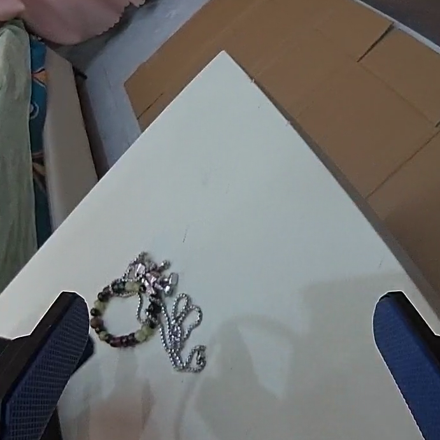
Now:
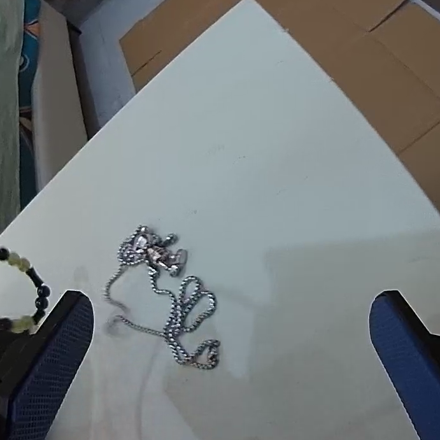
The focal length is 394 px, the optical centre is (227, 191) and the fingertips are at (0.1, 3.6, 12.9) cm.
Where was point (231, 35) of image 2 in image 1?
[211, 86]
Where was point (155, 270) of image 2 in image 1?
[154, 291]
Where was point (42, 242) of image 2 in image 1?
[59, 274]
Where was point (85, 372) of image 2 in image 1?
[93, 382]
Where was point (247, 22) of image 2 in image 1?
[223, 75]
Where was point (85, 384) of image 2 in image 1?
[94, 394]
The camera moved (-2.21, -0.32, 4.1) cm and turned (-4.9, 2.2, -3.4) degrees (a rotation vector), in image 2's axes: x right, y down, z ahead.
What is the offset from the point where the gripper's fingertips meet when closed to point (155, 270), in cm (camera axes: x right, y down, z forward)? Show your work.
In image 1: (154, 291)
Lens distortion: too large to triangulate
Depth ~ 22.6 cm
Right of the camera = (x - centre x) * depth / focal length = (155 - 227) * 22.6 / 394 = -4.1 cm
Down from the camera = (y - centre y) * depth / focal length = (270 - 191) * 22.6 / 394 = 4.5 cm
From the fingertips = (right, down, depth) - fingertips = (-4.1, 4.5, 22.6) - (0.1, 3.6, 12.9) = (-4.2, 0.9, 9.7) cm
Would the fingertips close on that exact spot? no
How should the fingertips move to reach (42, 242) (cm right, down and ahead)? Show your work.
In image 1: (59, 274)
Lens distortion: too large to triangulate
Depth ~ 30.7 cm
Right of the camera ~ -15.8 cm
Down from the camera ~ 4.4 cm
From the fingertips = (right, down, depth) - fingertips = (-15.8, 4.4, 30.7) - (0.1, 3.6, 12.9) = (-15.9, 0.8, 17.8) cm
Would the fingertips close on that exact spot? no
